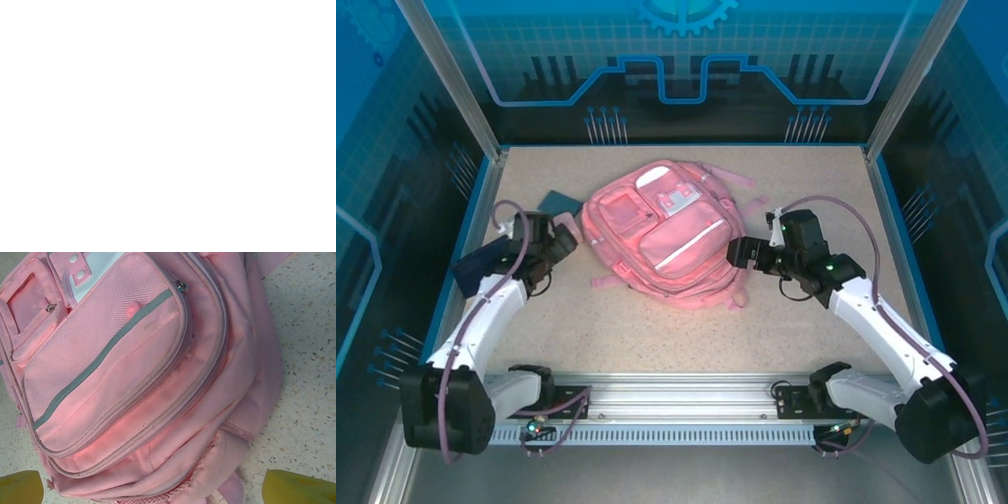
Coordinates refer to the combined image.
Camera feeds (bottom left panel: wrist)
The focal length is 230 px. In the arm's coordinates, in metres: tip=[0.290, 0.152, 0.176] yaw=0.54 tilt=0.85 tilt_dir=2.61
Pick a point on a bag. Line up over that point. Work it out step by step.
Bag: pixel (130, 376)
Spot straight below the gripper: (216, 469)
Offset right in the image ≈ -0.058 m
Offset up in the image ≈ 0.077 m
Image right, in the arm's axes = (cos(yaw), sin(yaw)) = (cos(0.54), sin(0.54)) = (0.858, 0.514)
Image up, in the arm's axes = (-sin(yaw), cos(yaw)) = (-0.514, 0.858)
Move = offset right * image right + offset up * image up = -0.058 * (0.858, 0.514) + 0.077 * (-0.514, 0.858) = (-0.089, 0.036) m
Target = tip + move = (0.290, 0.152) + (-0.089, 0.036) = (0.201, 0.188) m
Length of the move = sqrt((-0.089)^2 + 0.036^2) = 0.096 m
Lined up to begin with (within 0.02 m)? 0.096 >= 0.02, so no
